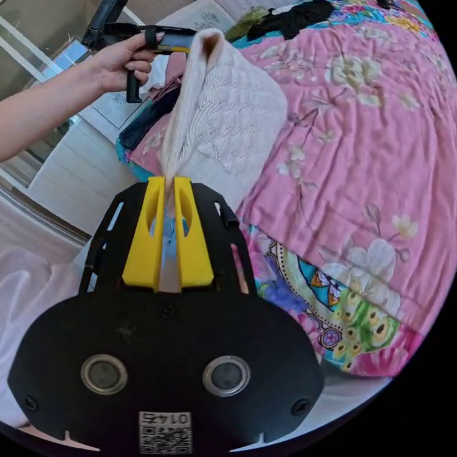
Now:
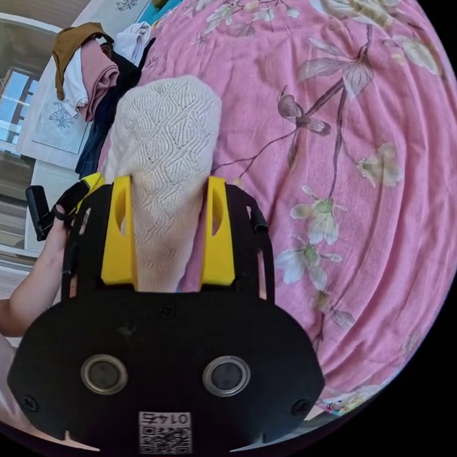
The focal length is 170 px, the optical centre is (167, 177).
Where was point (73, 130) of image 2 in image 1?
[123, 107]
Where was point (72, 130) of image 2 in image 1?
[122, 107]
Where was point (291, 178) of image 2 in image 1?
[286, 139]
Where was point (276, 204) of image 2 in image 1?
[278, 148]
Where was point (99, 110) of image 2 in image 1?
[165, 97]
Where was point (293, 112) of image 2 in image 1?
[293, 118]
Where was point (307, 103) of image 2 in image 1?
[300, 115]
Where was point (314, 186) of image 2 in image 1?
[295, 141]
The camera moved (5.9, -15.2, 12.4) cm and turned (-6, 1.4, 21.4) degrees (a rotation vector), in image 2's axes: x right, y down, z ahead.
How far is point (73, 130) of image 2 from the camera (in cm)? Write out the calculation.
Match in image 1: (123, 107)
Lens distortion: too large to triangulate
Depth: about 88.9 cm
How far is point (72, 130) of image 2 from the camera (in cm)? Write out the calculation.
Match in image 1: (122, 107)
Lens distortion: too large to triangulate
Depth: about 88.7 cm
